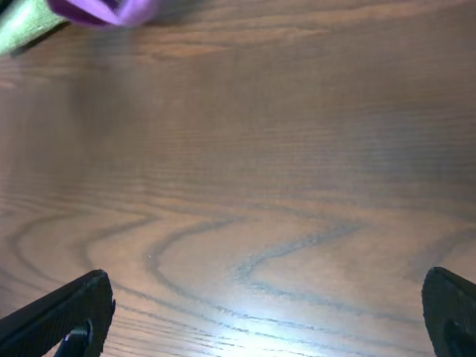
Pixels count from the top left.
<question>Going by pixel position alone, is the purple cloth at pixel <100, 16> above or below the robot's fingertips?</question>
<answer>above</answer>
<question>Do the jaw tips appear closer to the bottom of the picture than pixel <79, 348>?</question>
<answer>no</answer>
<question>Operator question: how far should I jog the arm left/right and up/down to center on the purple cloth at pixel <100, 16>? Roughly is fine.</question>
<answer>17 cm to the left / 9 cm up</answer>
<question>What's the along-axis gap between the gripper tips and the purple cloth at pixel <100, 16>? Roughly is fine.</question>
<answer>about 31 cm</answer>
